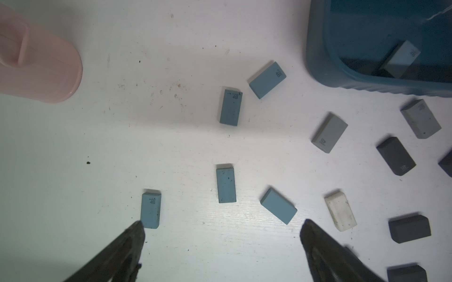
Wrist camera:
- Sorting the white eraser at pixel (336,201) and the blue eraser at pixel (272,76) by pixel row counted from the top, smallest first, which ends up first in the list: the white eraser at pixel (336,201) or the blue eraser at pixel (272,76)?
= the blue eraser
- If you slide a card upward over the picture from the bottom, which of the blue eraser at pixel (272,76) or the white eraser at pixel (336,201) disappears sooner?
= the white eraser
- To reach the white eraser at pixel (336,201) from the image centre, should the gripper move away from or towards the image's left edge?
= away from
